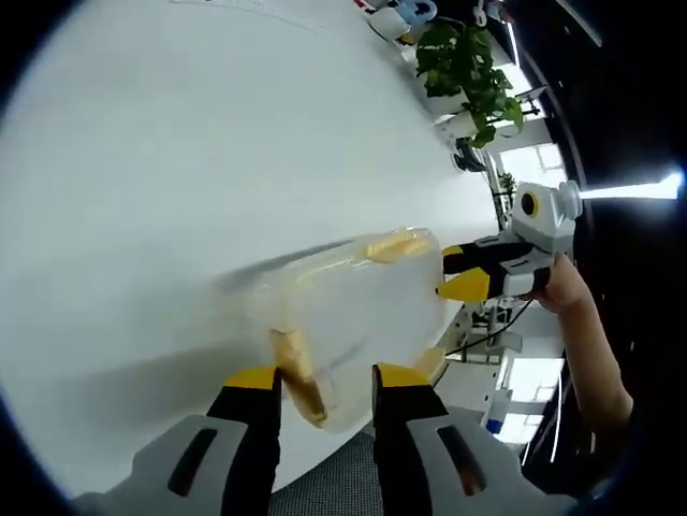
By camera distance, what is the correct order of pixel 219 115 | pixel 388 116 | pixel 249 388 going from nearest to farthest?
pixel 249 388 → pixel 219 115 → pixel 388 116

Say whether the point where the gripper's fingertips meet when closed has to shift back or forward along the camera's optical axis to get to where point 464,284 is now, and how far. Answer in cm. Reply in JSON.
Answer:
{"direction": "forward", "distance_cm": 5.1}

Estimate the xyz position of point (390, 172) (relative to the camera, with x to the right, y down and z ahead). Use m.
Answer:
(0.076, -0.127, 0.308)

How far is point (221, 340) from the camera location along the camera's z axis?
5.56 inches

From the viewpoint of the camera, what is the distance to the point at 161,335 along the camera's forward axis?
111mm

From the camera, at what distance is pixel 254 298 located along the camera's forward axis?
0.533ft

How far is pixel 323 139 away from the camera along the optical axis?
8.75 inches

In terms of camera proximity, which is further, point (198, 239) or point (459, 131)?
point (459, 131)

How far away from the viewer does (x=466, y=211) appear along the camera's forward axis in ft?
1.948

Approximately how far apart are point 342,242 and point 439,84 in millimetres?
533

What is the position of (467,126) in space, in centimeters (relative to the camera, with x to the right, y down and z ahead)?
(35.3, -36.4, 46.6)

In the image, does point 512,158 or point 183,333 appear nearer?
point 183,333

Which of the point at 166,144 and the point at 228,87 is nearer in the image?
the point at 166,144

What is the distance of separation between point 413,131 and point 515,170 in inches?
188.95

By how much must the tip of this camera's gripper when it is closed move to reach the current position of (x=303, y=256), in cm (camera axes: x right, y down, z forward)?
(-2.7, -5.4, 7.3)

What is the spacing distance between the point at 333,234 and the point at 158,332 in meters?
0.176

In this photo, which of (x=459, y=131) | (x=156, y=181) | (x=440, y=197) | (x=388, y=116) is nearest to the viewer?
(x=156, y=181)

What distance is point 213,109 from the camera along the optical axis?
0.139m

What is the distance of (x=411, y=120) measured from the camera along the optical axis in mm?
397

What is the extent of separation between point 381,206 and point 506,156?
5.092 meters

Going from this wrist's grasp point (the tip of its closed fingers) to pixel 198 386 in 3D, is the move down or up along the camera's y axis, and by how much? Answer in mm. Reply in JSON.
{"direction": "down", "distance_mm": 40}

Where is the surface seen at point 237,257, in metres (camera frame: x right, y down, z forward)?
(-0.073, -0.002, 0.156)

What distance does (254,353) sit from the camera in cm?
15.7

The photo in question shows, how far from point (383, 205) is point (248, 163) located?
180mm

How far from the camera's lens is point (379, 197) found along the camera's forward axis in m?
0.282

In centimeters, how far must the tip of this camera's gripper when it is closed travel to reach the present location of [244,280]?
8.3

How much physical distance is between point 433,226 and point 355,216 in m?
0.216
